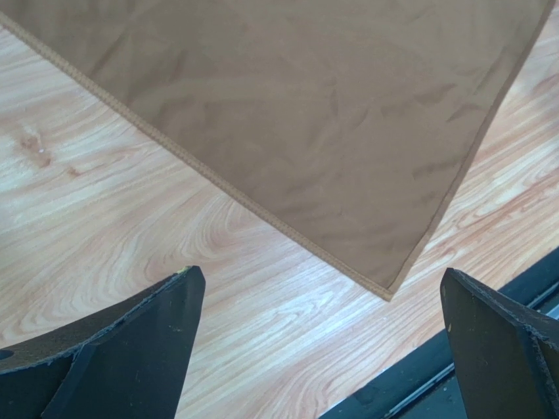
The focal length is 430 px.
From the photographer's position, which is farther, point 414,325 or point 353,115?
point 353,115

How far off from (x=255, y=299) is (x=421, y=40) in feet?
1.022

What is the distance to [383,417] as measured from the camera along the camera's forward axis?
13.98 inches

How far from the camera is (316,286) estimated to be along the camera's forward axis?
35.8 cm

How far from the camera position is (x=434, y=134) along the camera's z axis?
1.362 feet

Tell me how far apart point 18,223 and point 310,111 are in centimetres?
24.5

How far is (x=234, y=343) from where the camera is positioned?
1.099ft

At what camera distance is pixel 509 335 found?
0.291 ft

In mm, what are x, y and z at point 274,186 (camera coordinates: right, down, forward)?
(-3, -19, 368)

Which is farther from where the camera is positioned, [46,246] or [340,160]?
[340,160]

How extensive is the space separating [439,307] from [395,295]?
46 millimetres

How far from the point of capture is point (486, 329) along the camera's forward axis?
0.333 ft

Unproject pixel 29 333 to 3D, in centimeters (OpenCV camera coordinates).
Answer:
(-17.1, 8.6, 30.8)

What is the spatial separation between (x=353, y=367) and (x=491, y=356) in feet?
0.888

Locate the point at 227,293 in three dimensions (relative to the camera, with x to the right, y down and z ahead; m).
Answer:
(-0.040, 0.067, 0.342)

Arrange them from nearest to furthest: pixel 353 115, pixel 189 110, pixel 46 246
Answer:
pixel 46 246
pixel 189 110
pixel 353 115

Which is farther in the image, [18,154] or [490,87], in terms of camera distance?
[490,87]

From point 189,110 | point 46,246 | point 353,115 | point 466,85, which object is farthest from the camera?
point 466,85

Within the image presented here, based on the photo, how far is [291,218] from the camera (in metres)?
0.365

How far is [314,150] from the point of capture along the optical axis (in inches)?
15.04

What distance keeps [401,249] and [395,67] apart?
183mm

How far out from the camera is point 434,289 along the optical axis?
15.03 inches

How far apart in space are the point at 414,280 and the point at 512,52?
0.292 meters
